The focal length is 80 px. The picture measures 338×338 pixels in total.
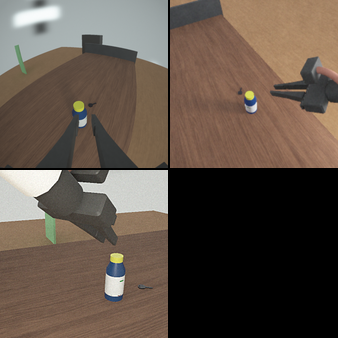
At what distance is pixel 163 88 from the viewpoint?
1.527 metres

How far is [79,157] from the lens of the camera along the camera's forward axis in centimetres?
18.4

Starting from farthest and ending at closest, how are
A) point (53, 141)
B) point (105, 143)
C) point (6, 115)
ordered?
point (6, 115) → point (53, 141) → point (105, 143)

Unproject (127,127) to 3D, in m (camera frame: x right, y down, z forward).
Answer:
(0.168, 0.169, 0.254)

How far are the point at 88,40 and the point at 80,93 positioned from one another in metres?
1.706

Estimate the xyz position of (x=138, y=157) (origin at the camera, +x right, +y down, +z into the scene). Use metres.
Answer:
(0.664, 0.907, 0.551)

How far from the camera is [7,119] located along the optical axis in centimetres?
25.6

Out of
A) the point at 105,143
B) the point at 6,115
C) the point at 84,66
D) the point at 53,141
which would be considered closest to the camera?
the point at 105,143

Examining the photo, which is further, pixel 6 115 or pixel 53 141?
pixel 6 115

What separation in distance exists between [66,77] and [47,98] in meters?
0.211

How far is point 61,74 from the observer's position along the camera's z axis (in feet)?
1.925

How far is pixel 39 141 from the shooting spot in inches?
8.39

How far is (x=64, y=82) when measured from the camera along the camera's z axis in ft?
1.651

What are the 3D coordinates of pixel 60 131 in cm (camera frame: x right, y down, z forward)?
(-8.5, 17.4, 25.6)

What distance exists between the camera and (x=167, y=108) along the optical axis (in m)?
1.033

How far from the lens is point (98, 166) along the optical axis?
155 mm

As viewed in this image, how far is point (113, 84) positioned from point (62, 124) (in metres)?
0.362

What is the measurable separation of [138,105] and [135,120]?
35.0cm

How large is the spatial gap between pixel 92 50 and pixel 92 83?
67.9 centimetres

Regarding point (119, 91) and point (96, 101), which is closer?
point (96, 101)

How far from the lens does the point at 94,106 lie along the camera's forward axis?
355 mm

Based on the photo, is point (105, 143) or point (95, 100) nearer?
point (105, 143)

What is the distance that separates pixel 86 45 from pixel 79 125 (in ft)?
3.292
